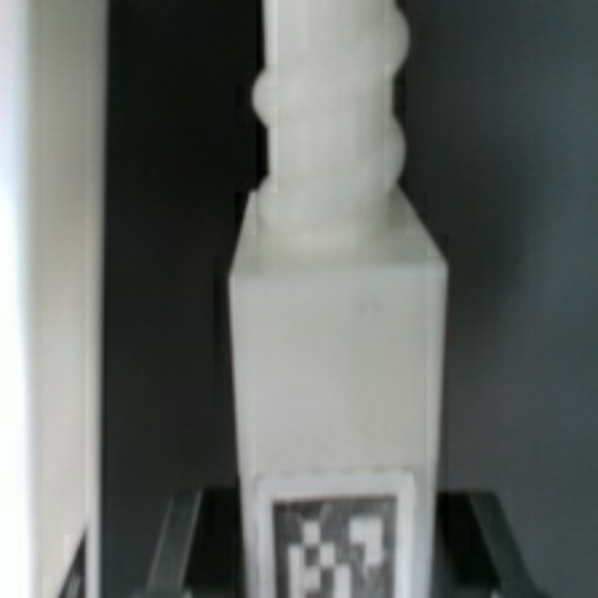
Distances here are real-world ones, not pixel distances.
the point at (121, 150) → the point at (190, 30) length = 2.9 cm
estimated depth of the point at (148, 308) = 13.4 cm
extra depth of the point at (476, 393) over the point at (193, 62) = 2.1 cm
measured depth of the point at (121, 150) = 12.5 cm
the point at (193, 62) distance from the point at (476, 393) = 10.8 cm
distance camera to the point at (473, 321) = 13.8 cm
